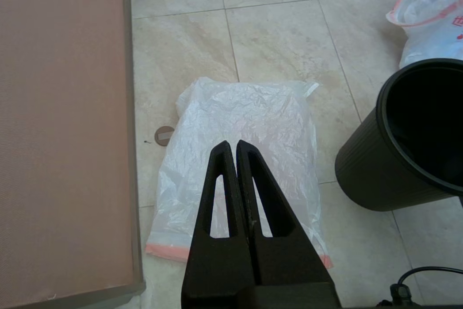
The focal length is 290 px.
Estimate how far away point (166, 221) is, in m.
0.587
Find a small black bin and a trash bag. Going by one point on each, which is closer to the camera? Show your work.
Small black bin: pixel (403, 162), depth ~ 43.1 cm
Trash bag: pixel (256, 113), depth ~ 67.0 cm
Depths: 43.1 < 67.0
Closer to the camera: small black bin
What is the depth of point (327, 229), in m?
0.675
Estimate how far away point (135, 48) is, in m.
0.864
